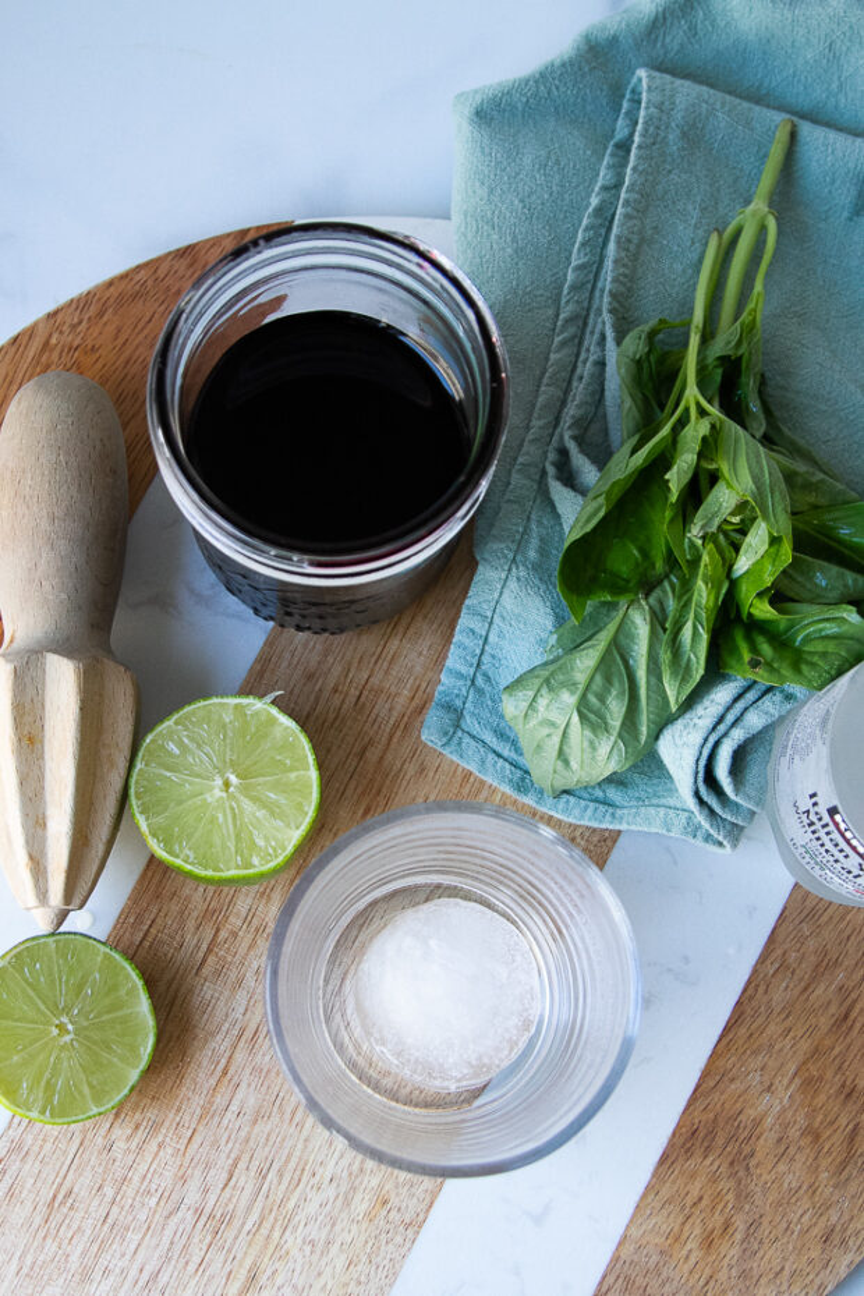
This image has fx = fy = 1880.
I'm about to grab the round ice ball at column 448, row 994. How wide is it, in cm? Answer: 4.9 cm
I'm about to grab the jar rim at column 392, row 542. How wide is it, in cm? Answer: 8.3 cm
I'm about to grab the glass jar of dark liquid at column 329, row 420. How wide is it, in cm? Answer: 8.6 cm
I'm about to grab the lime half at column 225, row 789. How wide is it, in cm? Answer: 4.8 cm
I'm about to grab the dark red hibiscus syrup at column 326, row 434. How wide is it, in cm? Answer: 6.8 cm
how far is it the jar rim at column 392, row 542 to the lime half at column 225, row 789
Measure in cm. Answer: 9.1 cm
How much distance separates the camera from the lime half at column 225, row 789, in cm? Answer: 47.6 cm
